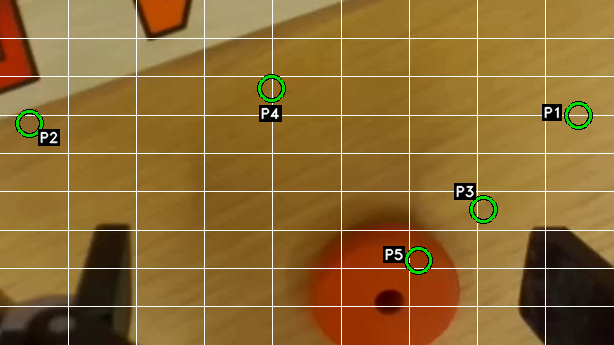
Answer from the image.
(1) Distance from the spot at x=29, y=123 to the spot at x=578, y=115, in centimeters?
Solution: 13.3 cm
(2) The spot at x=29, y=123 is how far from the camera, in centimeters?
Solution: 17.1 cm
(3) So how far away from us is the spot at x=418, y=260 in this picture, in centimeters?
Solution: 18.9 cm
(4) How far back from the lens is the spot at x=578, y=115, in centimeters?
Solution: 19.1 cm
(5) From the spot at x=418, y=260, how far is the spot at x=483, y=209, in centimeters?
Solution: 2.3 cm
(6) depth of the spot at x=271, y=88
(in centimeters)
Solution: 17.6 cm
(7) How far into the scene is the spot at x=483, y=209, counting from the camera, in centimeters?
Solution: 19.7 cm
